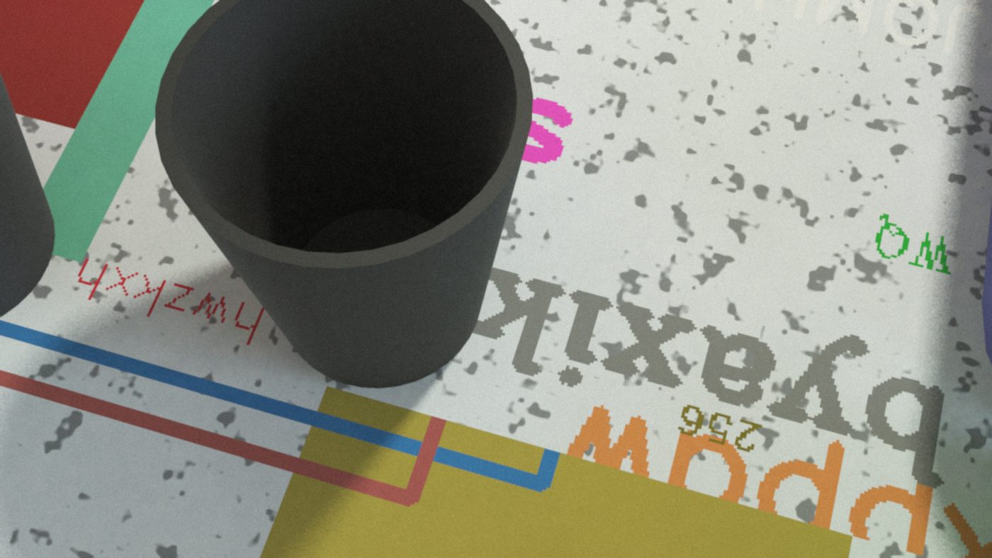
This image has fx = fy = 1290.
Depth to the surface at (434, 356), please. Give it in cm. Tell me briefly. 29.1 centimeters.
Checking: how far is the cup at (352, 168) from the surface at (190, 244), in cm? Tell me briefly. roughly 4.8 centimeters
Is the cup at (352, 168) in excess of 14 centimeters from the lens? Yes
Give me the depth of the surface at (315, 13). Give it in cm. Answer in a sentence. It's 26.4 centimeters away.
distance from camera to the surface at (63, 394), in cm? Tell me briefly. About 30.2 centimeters.
